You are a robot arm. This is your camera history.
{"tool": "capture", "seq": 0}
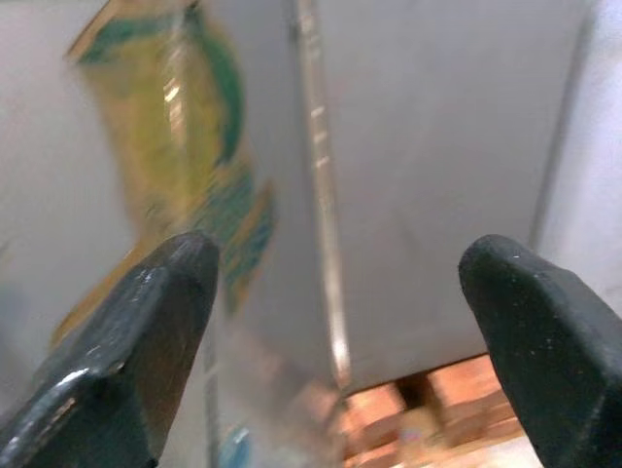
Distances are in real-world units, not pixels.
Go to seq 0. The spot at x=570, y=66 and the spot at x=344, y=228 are 42.2 cm apart.
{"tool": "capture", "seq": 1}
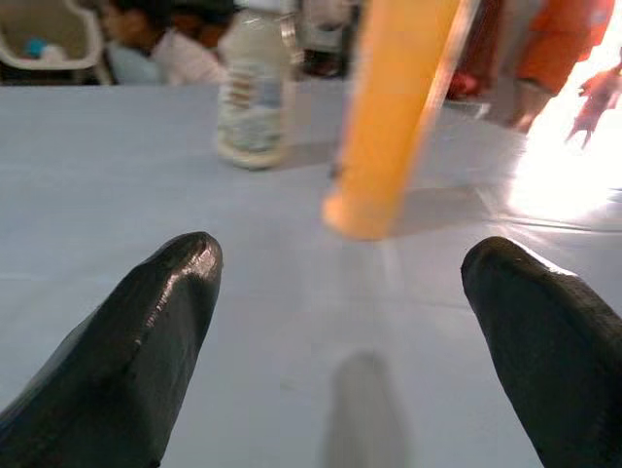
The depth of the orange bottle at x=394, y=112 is 22.2 cm.
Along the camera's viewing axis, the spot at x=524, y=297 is 7.8 cm out.
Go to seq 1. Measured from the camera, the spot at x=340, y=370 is 17.5 cm away.
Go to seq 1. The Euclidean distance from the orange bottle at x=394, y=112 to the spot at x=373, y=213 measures 6.7 cm.
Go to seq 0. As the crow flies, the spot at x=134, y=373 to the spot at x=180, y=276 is 2.2 cm.
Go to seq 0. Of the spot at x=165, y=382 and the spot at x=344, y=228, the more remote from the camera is the spot at x=344, y=228.
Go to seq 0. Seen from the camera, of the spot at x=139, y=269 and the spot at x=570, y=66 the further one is the spot at x=570, y=66.
